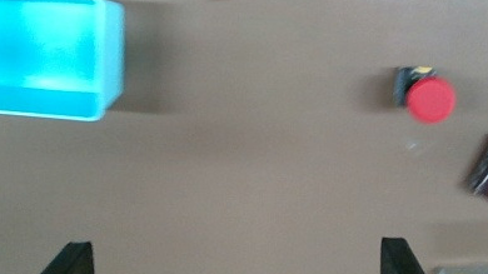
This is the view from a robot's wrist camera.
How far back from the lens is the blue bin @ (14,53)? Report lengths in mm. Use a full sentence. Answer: Measured from the camera, the blue bin @ (14,53) is 482 mm away.
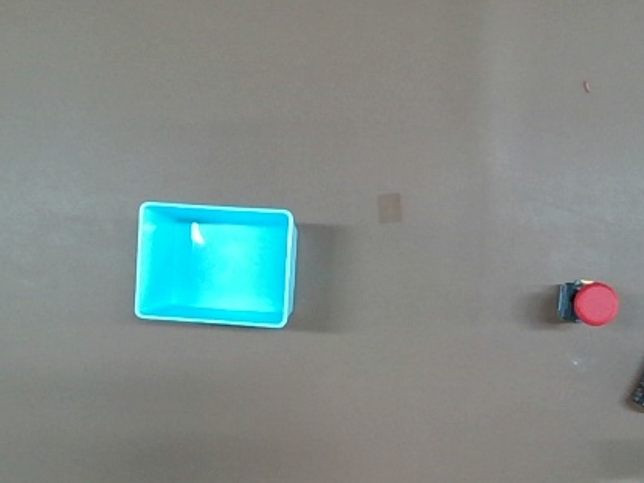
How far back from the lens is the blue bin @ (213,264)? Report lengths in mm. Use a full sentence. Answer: Measured from the camera, the blue bin @ (213,264) is 622 mm away.
